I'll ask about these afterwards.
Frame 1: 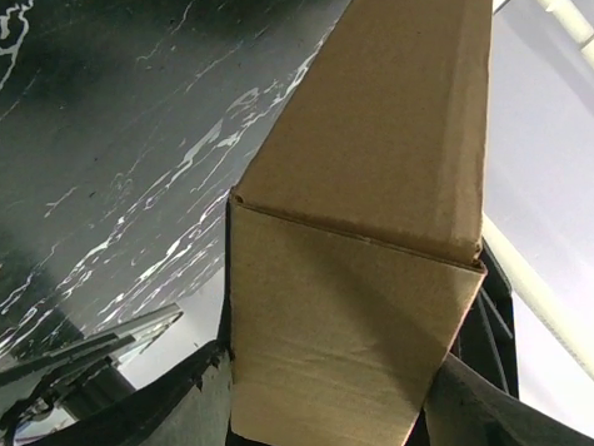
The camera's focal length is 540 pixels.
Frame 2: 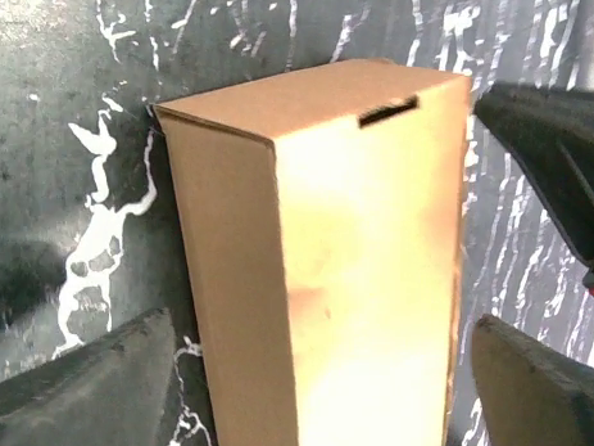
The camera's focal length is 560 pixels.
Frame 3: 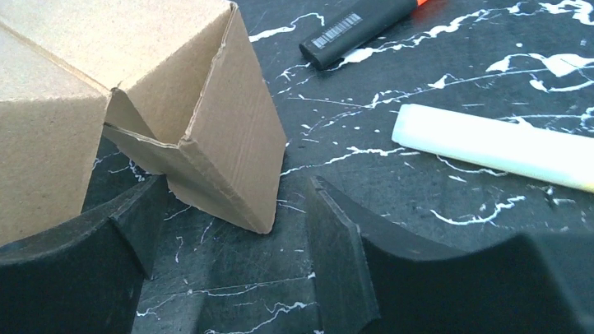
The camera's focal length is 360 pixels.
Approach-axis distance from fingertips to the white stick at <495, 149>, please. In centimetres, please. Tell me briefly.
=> The white stick at <495, 149>: 1.6 centimetres.
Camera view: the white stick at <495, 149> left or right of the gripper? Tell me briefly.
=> The white stick at <495, 149>? right.
